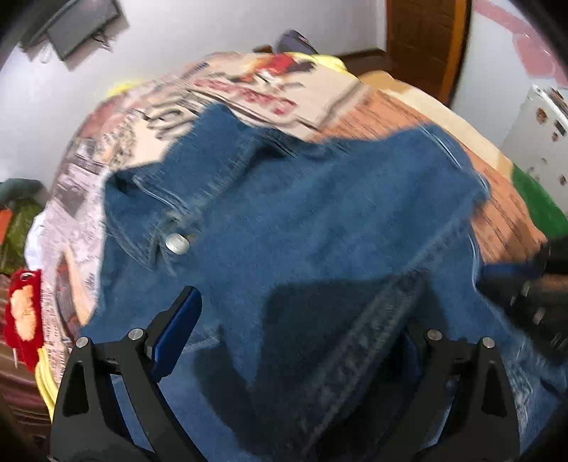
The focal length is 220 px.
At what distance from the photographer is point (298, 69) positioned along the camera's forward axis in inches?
12.35

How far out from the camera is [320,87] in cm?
27.5

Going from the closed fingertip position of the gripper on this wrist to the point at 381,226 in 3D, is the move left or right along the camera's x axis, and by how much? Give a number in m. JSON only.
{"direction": "right", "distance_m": 0.054}

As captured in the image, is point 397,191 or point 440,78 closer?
point 397,191

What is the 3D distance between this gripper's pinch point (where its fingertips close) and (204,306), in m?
0.068

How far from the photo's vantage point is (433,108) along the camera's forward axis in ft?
0.755

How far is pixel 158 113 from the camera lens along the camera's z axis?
269 millimetres

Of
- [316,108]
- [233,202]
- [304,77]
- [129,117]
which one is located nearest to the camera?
[233,202]

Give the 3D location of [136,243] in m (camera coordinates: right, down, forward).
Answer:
(-0.140, 0.014, 0.170)

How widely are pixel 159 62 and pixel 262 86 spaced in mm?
1148

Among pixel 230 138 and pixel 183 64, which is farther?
pixel 183 64

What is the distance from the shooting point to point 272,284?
110mm

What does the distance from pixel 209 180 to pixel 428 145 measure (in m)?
0.196

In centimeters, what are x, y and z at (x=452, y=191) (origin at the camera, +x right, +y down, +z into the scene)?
(11.4, -2.6, 11.5)

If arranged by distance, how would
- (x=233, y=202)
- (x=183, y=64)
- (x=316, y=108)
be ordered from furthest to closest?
1. (x=183, y=64)
2. (x=316, y=108)
3. (x=233, y=202)

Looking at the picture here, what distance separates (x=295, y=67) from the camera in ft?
1.050

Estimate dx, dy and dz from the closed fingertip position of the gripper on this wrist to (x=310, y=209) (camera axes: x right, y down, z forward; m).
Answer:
(0.015, -0.047, 0.002)

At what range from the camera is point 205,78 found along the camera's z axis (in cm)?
33.5

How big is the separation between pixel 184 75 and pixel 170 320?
0.617 m

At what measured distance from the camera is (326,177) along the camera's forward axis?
0.143 m

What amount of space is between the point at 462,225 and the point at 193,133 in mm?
241

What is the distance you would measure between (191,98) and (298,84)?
0.546 ft

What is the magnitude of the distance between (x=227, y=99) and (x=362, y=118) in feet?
0.624

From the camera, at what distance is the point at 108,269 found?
177mm

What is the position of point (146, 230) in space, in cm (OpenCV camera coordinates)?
(-12.9, 0.1, 17.3)

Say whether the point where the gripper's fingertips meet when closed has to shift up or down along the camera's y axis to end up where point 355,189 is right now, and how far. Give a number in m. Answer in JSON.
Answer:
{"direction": "up", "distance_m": 0.060}
